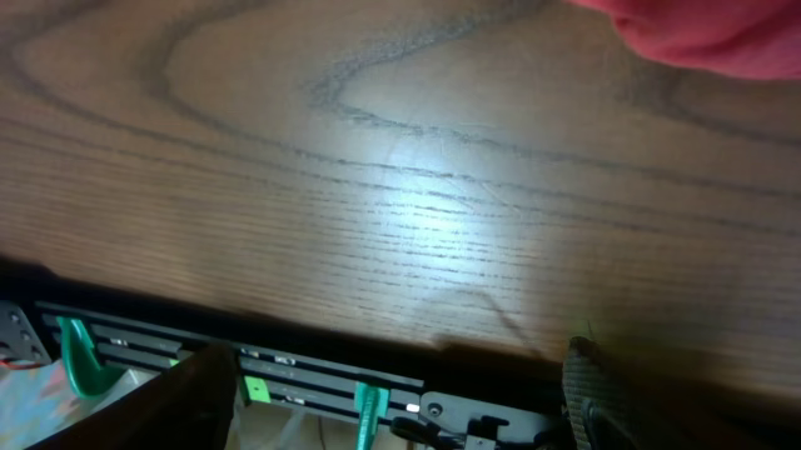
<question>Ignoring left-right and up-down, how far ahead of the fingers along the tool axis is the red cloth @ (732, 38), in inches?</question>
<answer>Close to 3.1 inches.</answer>
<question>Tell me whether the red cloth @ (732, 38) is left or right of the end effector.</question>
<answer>It's right for the red cloth @ (732, 38).</answer>
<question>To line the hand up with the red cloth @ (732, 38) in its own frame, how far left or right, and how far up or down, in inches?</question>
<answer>It's 4.4 inches right and 2.8 inches up.</answer>
